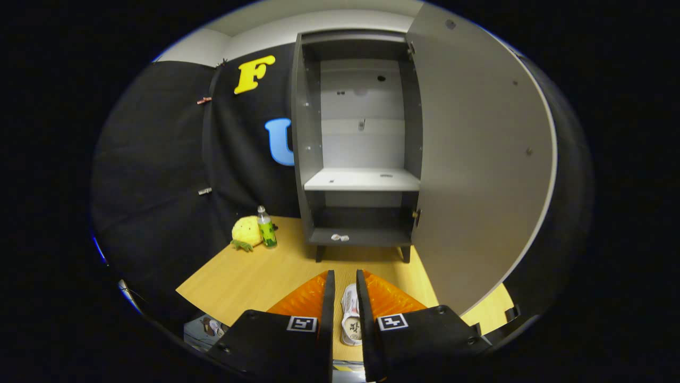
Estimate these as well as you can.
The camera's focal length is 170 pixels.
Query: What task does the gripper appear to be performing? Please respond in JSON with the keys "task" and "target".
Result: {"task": "grasping or holding an object", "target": "whitish object between the gripper fingers"}
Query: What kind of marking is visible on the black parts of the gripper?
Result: Each black part bears a square black-and-white fiducial-style marker.
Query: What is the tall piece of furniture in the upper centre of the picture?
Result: An open cabinet
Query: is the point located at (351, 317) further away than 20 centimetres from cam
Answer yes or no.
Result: Yes
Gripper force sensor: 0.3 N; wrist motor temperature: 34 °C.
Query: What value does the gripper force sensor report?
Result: The gripper force sensor reports 0.3 N.
